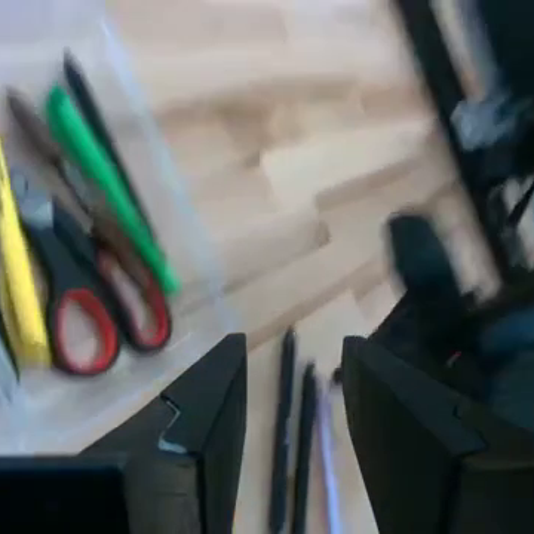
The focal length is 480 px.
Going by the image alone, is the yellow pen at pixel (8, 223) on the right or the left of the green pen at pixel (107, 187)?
left
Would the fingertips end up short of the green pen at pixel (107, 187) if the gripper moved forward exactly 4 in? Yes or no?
yes
